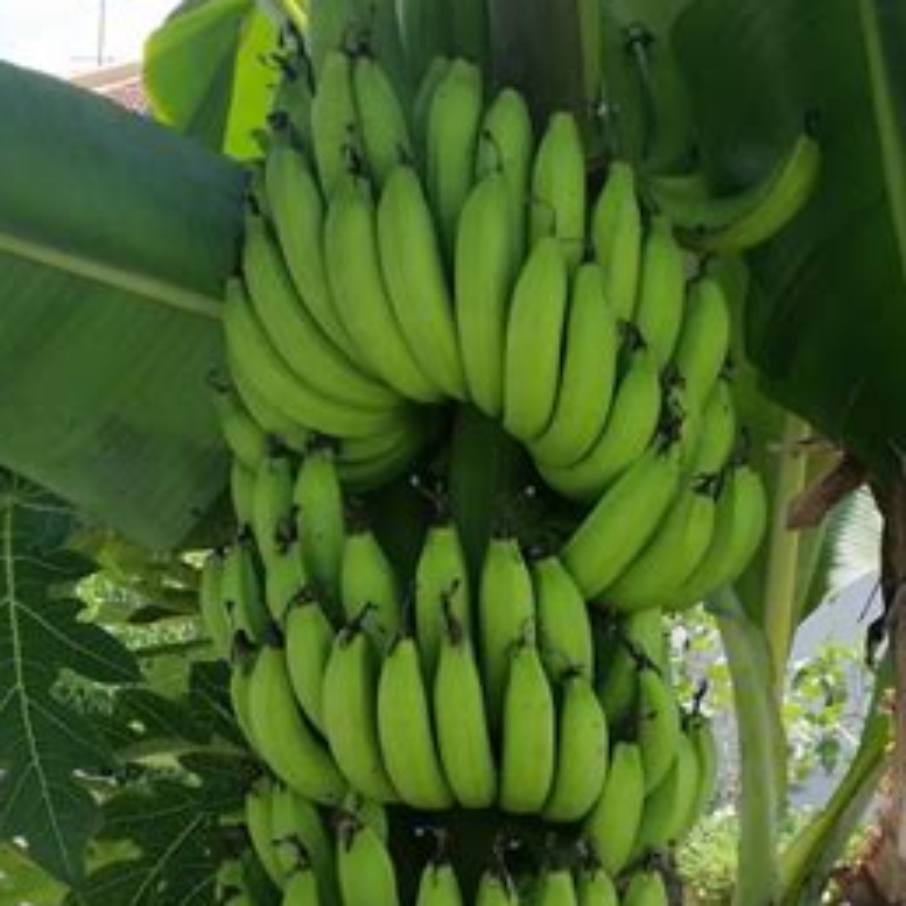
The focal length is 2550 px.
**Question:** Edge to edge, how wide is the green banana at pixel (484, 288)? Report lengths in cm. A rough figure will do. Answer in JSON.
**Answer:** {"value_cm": 3}

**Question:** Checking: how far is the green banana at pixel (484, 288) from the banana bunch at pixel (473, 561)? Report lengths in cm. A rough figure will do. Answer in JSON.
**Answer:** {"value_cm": 17}

